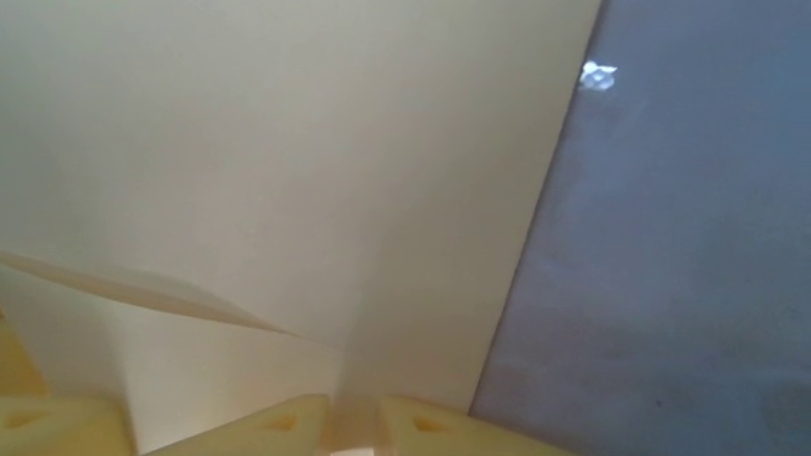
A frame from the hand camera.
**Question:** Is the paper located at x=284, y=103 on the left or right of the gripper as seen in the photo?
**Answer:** left

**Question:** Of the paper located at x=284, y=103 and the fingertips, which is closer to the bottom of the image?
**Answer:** the fingertips

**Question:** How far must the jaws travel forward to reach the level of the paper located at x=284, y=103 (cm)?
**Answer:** 1.2 centimetres

